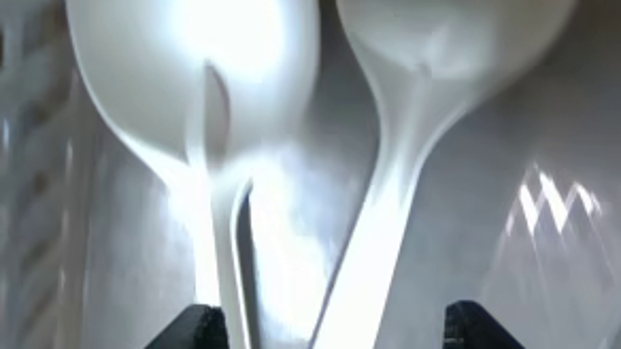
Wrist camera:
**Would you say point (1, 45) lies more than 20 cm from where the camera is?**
Nope.

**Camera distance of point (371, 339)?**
14.0 cm.

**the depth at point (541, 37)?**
10.6 cm.

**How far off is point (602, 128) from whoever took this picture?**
11.6 cm.

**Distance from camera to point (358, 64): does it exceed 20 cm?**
Nope.

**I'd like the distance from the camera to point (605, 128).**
11.6 cm.

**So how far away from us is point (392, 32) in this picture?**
10.6 cm.

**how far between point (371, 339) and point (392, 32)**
6.4 cm.

